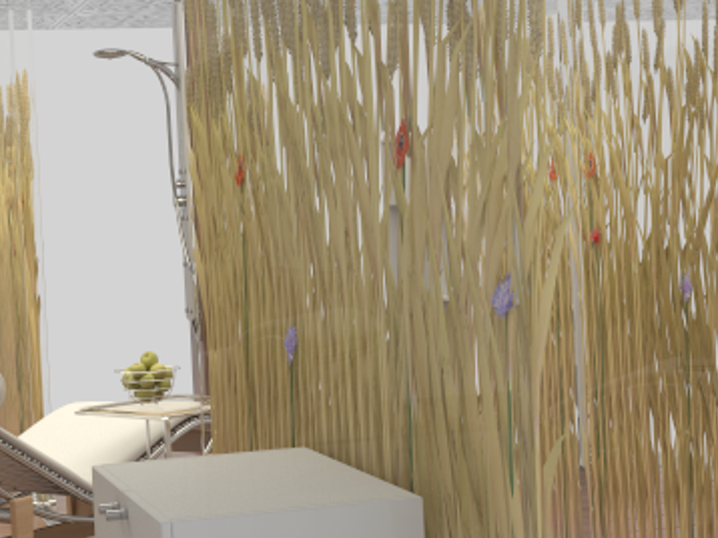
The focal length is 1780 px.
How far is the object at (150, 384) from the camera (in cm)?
547.3
